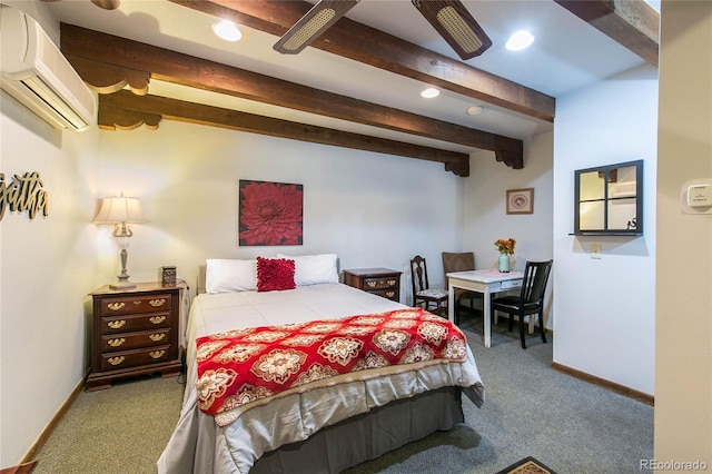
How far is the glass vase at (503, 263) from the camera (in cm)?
407.4
